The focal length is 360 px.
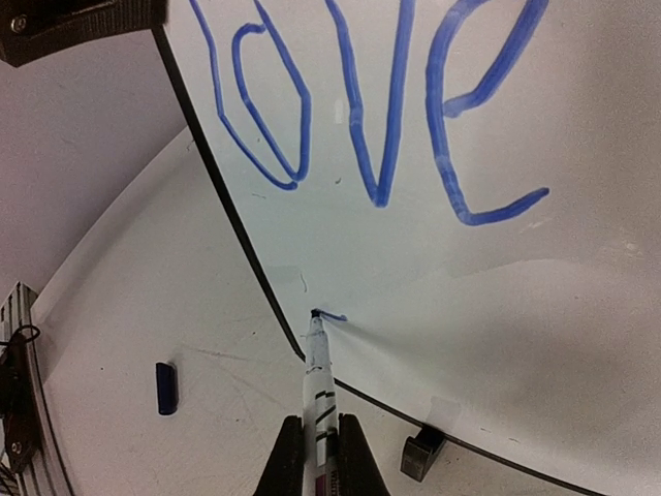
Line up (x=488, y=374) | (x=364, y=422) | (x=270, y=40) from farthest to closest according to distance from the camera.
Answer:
1. (x=364, y=422)
2. (x=488, y=374)
3. (x=270, y=40)

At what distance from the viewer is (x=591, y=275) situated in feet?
0.184

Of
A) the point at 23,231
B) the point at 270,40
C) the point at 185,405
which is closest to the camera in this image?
the point at 270,40

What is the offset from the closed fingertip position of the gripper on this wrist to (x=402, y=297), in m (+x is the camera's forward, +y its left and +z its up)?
(0.003, -0.020, 0.038)

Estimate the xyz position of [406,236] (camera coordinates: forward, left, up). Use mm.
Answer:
(81, -19, 3)

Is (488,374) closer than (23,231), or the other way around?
(488,374)

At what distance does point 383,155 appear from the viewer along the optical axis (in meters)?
0.070

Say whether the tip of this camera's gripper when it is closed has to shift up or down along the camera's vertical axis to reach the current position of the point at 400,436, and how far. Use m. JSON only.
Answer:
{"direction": "down", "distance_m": 0.050}

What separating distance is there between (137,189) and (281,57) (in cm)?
45.9

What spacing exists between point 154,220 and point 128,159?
0.172m

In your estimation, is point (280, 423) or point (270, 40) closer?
point (270, 40)

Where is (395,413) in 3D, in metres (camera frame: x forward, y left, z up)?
(0.176, -0.039, -0.089)

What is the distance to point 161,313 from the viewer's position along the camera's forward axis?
29.5cm

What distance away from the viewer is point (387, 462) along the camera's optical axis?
0.226 feet

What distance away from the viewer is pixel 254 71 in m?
0.074

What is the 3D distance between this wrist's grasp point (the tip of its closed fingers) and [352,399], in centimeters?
10.9

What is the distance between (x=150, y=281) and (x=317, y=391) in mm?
283

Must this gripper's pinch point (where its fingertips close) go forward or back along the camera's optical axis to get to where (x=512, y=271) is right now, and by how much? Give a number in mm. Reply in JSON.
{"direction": "back", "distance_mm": 25}

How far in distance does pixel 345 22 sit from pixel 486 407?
125 millimetres

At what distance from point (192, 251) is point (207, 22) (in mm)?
277

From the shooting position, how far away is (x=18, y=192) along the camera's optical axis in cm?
37.0

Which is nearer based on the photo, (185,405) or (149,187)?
(185,405)

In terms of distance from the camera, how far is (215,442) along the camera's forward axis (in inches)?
8.22

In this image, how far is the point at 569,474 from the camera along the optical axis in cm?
10.8

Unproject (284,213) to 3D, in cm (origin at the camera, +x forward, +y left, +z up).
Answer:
(10.6, 1.1, 1.1)

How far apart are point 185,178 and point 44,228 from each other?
0.254 m

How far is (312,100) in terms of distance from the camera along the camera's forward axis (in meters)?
0.071
